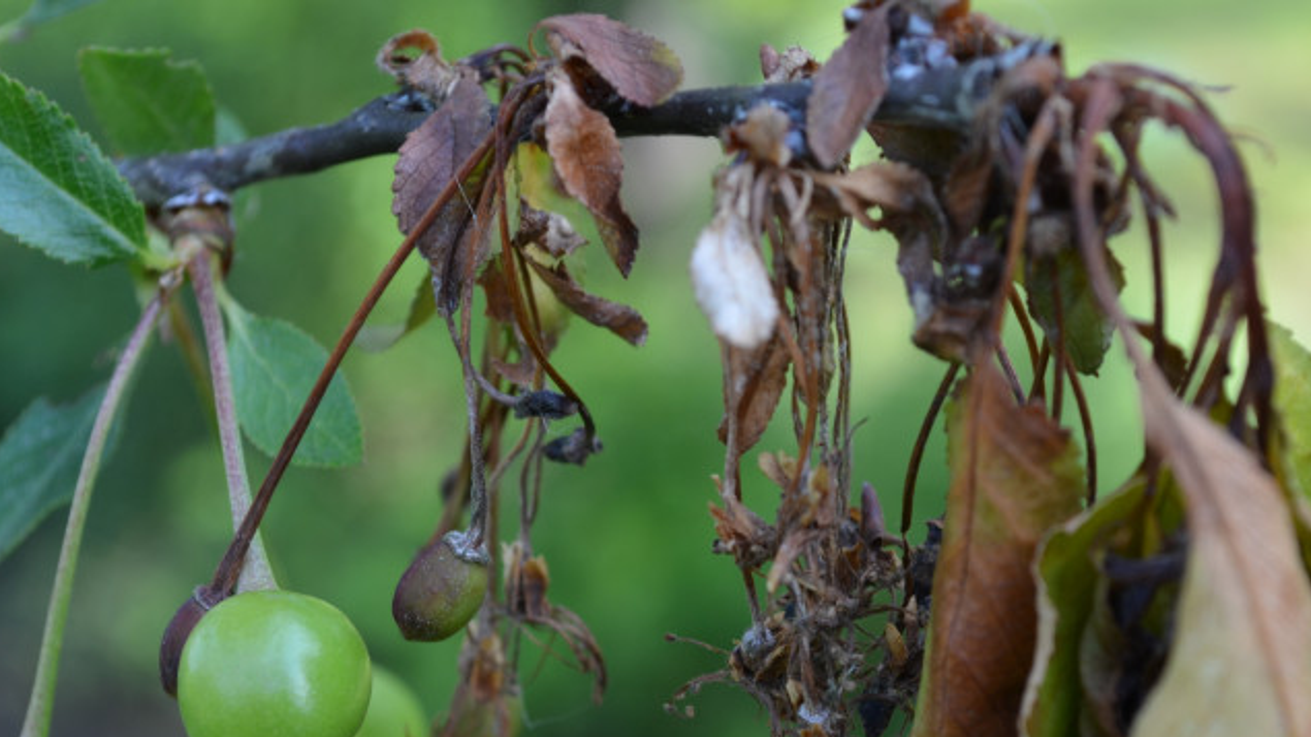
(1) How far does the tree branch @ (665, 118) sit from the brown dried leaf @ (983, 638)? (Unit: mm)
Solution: 45 mm.
